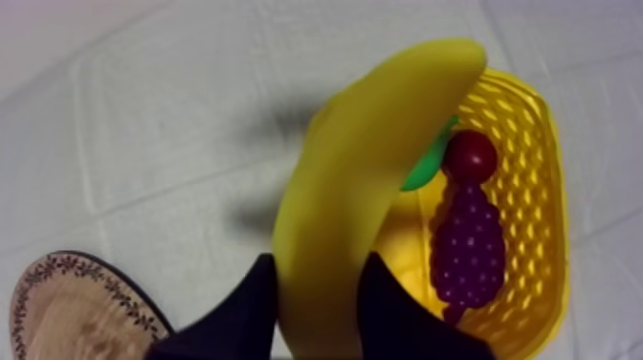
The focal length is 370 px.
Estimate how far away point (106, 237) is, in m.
0.343
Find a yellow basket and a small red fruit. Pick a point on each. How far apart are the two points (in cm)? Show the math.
Yellow basket: pixel (503, 110), depth ≈ 27.1 cm
Small red fruit: pixel (470, 164), depth ≈ 28.9 cm
Difference across the image ≈ 4.9 cm
Depth difference = 28.9 − 27.1 = 1.8 cm
Distance = √(difference across the image² + depth difference²) = √(4.9² + 1.8²) = 5.2 cm
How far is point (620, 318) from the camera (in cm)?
31.1
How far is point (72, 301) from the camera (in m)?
0.337
